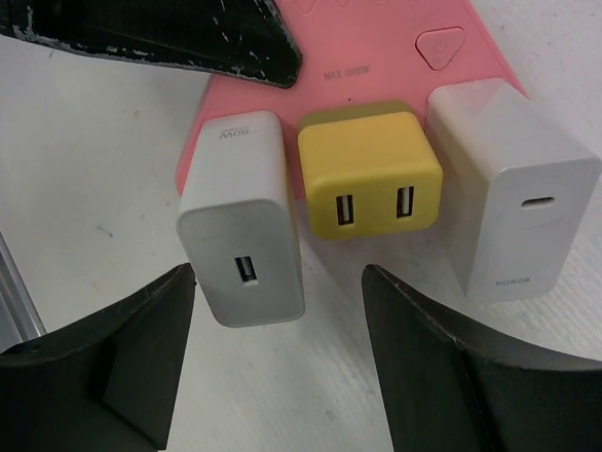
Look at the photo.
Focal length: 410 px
1. After a 180-degree roll of the camera about its lens axis, is the white charger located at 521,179 pictured to the left or right of the yellow plug?
[A] right
[B] left
B
2. Taking x as the pixel column, increasing rightward, which object would argmin over x return: the white charger or the pink block located at 379,37?
[A] the white charger
[B] the pink block
B
